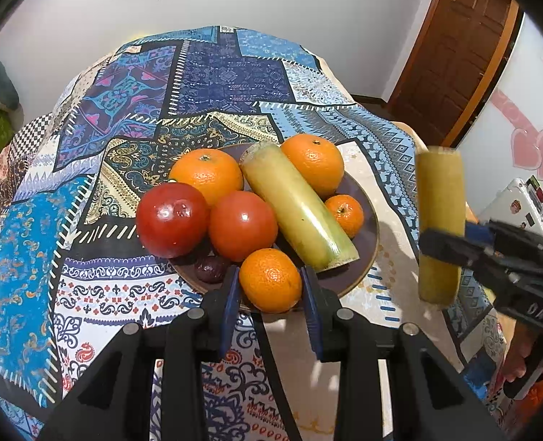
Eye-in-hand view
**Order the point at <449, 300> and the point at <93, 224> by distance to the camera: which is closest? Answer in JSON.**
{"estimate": "point at <449, 300>"}

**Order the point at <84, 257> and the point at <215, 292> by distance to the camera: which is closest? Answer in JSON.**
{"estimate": "point at <215, 292>"}

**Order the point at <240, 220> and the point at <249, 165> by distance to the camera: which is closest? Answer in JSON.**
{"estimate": "point at <240, 220>"}

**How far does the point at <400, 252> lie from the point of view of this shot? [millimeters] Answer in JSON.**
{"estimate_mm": 190}

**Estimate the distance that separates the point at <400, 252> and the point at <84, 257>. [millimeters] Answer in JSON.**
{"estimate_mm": 294}

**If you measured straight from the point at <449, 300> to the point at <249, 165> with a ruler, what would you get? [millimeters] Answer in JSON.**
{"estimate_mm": 185}

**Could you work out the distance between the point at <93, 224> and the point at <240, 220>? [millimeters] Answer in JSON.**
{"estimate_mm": 150}

